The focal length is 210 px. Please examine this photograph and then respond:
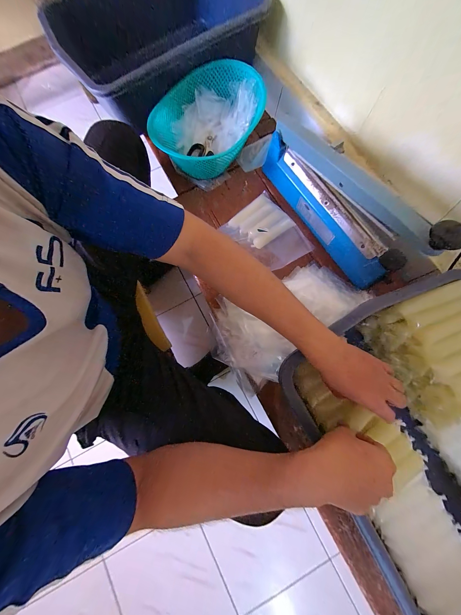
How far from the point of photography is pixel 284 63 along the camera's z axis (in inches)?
21.29

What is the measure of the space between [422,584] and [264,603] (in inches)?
22.85

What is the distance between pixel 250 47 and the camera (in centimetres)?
56.1

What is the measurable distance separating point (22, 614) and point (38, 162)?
117.8 cm

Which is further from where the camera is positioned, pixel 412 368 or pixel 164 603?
pixel 164 603

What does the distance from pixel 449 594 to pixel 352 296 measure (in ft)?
1.525

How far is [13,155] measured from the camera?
6.82 inches

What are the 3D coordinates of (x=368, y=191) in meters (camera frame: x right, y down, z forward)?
(0.233, -0.199, 0.348)

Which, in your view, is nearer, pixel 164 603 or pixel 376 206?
pixel 376 206

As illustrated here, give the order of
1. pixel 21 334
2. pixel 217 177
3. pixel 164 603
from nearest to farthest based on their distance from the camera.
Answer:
pixel 21 334 → pixel 217 177 → pixel 164 603

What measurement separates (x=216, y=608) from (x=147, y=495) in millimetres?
725

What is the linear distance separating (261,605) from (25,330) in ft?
3.234

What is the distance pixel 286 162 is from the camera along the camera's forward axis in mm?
470

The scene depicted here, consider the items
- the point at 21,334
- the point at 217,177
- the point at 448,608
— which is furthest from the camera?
the point at 217,177

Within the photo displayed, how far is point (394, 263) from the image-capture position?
398mm

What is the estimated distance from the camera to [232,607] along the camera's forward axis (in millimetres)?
629

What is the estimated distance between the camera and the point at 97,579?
2.124 feet

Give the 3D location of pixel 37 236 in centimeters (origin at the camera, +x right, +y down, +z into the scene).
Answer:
(-18.7, -7.1, 20.1)

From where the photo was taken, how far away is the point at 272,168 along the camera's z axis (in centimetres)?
50.5

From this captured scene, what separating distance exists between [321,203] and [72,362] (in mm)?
521

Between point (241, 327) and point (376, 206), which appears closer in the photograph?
point (376, 206)

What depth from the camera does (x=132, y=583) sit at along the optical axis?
0.650 meters

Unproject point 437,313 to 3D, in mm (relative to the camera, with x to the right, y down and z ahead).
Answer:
(331, 7, 335)
